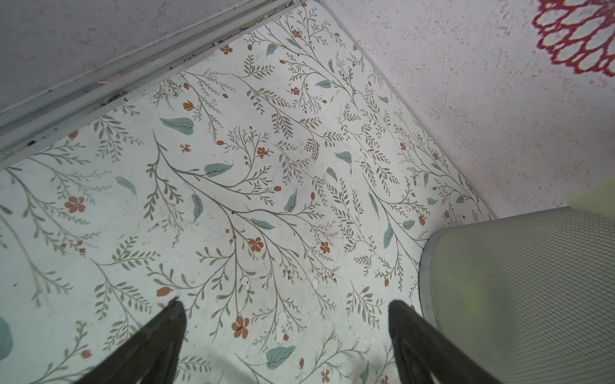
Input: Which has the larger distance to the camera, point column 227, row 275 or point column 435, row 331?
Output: point column 227, row 275
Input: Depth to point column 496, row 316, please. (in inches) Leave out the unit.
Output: 9.6
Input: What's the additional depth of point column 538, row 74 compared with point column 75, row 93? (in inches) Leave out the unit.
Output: 3.9
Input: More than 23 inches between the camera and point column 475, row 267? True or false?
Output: False.
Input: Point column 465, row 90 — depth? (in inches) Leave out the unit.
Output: 15.7
